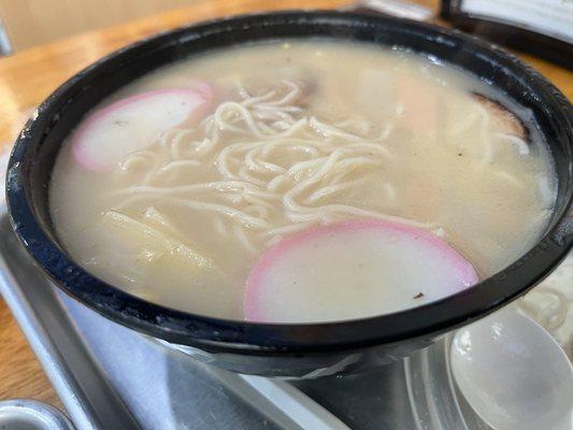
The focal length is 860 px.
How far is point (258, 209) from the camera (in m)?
0.25
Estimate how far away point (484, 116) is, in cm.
28.4
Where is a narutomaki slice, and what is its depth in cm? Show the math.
Pixel: (354, 273)
Endpoints: (246, 286), (466, 260)
Apparent size = sqrt((466 - 246)**2 + (286 - 260)**2) = 222 px
Physical size ~ 5.7 cm
Depth = focal length * physical size / apparent size = 860 * 5.7 / 222 = 22.1 cm
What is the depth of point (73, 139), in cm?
27.6
